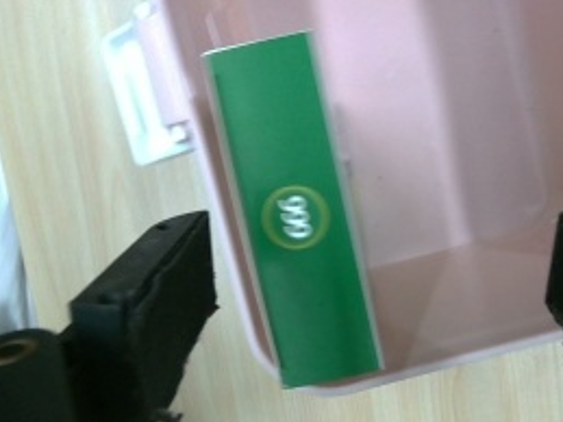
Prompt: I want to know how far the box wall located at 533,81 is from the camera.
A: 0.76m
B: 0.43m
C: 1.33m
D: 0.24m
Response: D

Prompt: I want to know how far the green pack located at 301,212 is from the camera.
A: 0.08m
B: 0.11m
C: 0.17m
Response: B

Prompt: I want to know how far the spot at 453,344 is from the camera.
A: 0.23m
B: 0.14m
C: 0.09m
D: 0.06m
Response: B

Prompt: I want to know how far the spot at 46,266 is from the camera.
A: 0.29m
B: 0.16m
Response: A

